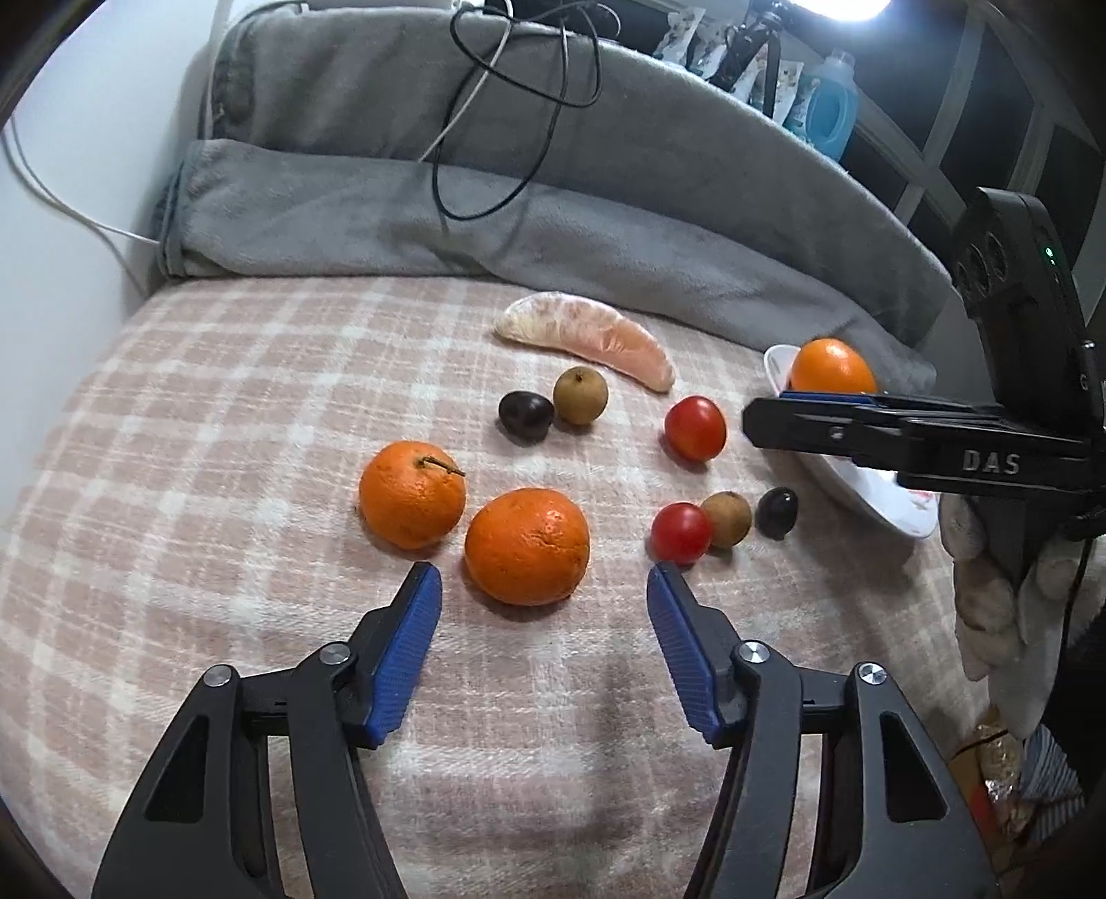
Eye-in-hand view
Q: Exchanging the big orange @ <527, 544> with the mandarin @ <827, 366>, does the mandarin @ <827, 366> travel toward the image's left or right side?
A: left
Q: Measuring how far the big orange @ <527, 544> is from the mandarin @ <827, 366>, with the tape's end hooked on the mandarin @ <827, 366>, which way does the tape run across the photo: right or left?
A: left
